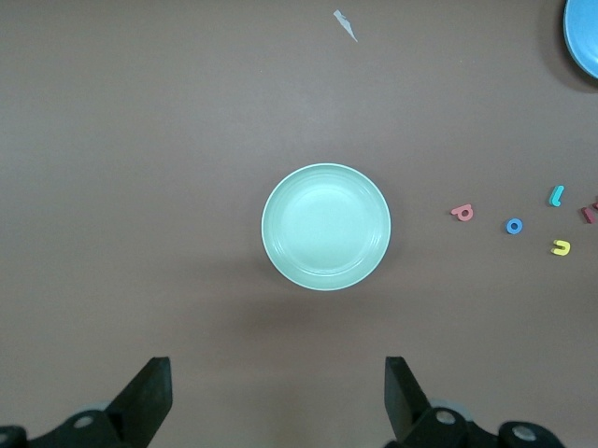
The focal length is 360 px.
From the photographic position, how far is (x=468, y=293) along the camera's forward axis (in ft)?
1.950

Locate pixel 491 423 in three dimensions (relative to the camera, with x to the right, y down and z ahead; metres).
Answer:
(0.330, 0.341, 0.627)

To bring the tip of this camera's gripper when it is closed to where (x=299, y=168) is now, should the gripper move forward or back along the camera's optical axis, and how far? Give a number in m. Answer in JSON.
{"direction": "forward", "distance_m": 0.401}

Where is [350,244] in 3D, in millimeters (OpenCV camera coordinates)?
(78, 25, 576)

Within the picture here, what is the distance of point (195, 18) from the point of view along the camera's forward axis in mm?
532

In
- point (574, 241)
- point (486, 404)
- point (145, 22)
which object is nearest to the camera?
point (145, 22)

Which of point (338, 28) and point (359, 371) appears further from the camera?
point (359, 371)

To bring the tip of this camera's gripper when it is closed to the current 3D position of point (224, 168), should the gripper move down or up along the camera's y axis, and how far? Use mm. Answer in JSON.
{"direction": "up", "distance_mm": 155}

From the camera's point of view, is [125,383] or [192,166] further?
[125,383]

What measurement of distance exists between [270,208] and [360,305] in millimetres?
218

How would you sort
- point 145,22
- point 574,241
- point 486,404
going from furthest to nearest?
1. point 486,404
2. point 574,241
3. point 145,22

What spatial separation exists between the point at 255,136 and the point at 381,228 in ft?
0.791

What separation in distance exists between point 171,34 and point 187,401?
0.597 meters

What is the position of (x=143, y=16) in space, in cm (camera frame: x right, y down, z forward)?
(-23.5, -31.5, 53.2)

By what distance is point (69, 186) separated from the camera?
1.862 ft

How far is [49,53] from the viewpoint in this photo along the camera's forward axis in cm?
53.9

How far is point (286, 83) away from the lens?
546 millimetres

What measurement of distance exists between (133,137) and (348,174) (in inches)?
13.31

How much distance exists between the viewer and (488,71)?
21.42 inches

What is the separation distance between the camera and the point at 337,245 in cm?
57.7

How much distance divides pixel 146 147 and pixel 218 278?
0.234 m

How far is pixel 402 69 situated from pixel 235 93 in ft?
0.834

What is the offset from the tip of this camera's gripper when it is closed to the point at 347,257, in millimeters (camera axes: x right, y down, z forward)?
(82, -16, 414)

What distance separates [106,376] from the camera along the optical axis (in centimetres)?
61.4

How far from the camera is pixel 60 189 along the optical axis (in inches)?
22.37

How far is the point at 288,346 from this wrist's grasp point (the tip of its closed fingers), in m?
0.464

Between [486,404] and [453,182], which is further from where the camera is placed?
[486,404]
